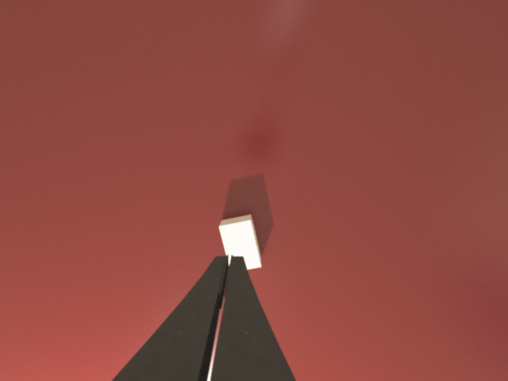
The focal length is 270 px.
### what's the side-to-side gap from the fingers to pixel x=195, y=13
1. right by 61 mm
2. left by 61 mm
2.

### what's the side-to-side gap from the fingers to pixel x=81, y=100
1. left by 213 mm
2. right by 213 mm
1.

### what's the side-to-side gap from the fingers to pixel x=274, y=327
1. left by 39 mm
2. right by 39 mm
2.

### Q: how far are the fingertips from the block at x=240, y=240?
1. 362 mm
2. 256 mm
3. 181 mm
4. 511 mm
2.

